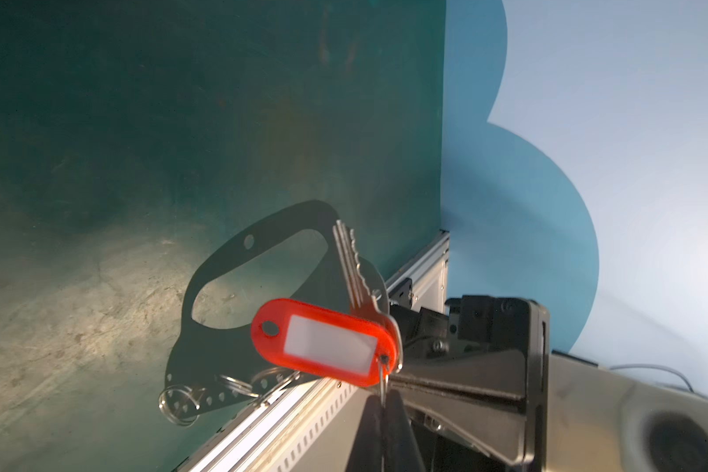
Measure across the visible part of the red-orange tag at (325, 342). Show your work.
Real size ≈ 5.6 cm
Endpoints: (251, 324), (396, 360)
Size in the image = √((396 - 251)² + (360 - 324)²) = 149 px
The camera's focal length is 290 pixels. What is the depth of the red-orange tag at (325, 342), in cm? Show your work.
Distance = focal length × real size / size in the image = 290 × 5.6 / 149 = 10.9 cm
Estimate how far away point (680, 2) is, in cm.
42.0
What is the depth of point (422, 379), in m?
0.140
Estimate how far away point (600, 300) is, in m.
0.613
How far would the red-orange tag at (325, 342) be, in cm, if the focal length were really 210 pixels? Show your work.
Distance = focal length × real size / size in the image = 210 × 5.6 / 149 = 7.9 cm
